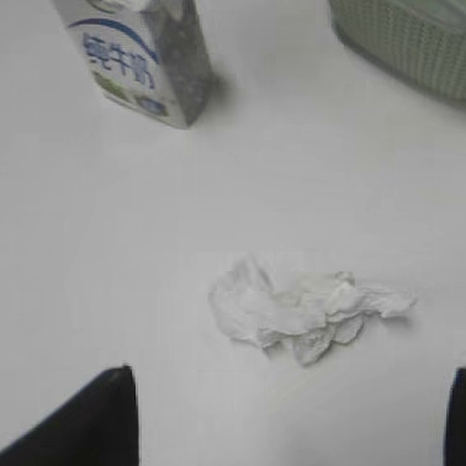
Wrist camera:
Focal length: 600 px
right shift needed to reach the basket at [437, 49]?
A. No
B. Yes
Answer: B.
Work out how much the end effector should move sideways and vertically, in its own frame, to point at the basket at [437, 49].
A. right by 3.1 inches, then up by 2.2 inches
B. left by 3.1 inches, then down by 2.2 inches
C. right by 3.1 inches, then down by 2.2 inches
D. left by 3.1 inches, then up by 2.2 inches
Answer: A.
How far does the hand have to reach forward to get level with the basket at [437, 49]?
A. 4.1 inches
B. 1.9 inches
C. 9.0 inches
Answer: C.
